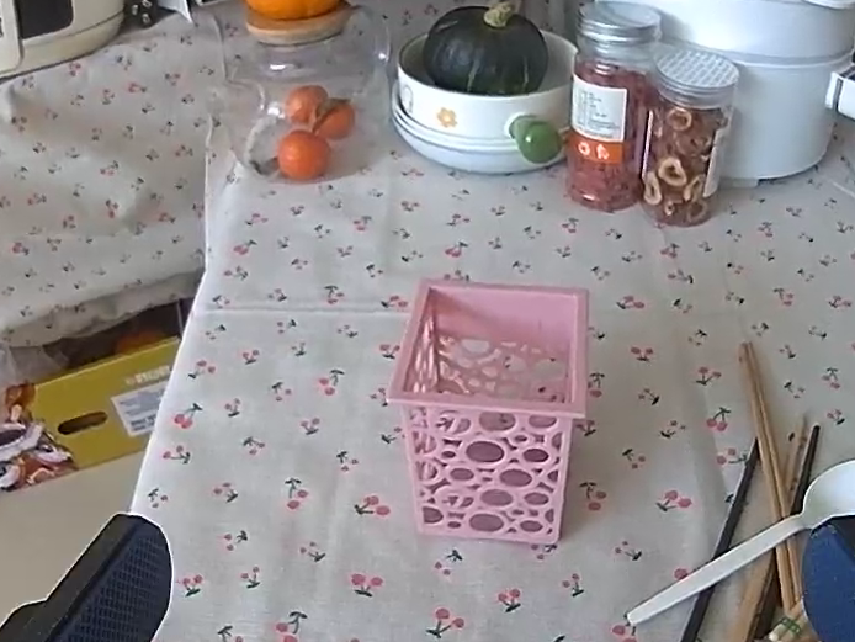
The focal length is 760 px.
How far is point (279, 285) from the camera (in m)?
0.494
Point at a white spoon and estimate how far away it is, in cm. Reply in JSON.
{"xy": [845, 488], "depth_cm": 35.7}
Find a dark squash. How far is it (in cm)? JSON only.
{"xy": [476, 49], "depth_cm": 56.6}
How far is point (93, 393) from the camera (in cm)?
69.5
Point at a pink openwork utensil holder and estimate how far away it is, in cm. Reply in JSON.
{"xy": [503, 455], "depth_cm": 31.2}
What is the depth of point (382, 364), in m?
0.443
